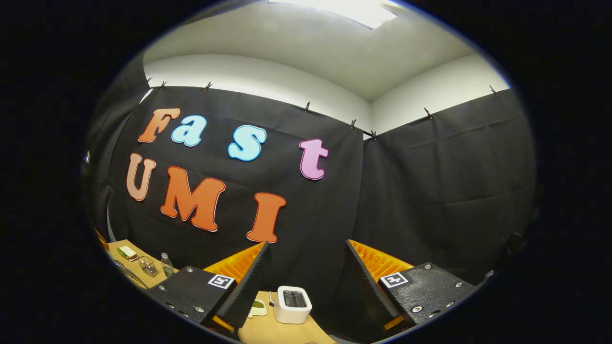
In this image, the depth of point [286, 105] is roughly 1.09 metres.
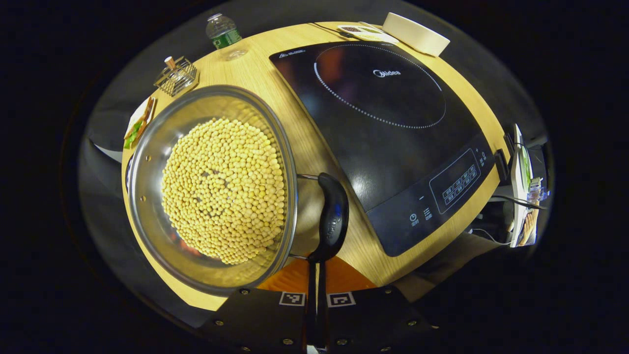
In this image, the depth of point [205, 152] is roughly 0.19 metres.
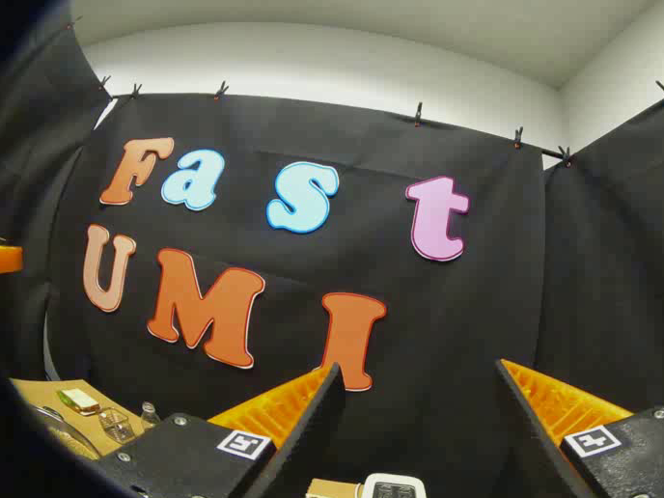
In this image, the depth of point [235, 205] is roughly 0.95 metres.
